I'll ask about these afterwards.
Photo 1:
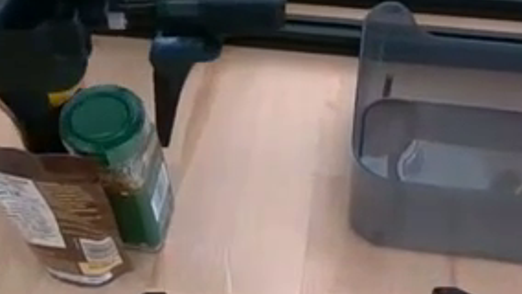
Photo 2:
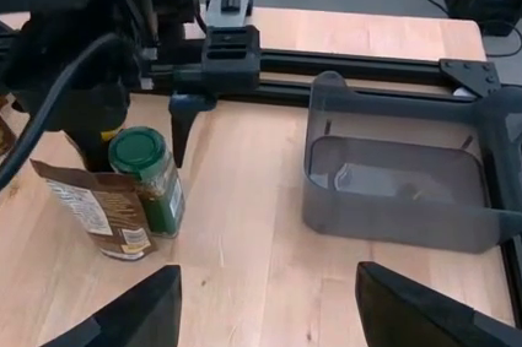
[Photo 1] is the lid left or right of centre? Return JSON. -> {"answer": "left"}
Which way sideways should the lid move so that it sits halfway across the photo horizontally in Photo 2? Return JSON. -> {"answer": "right"}
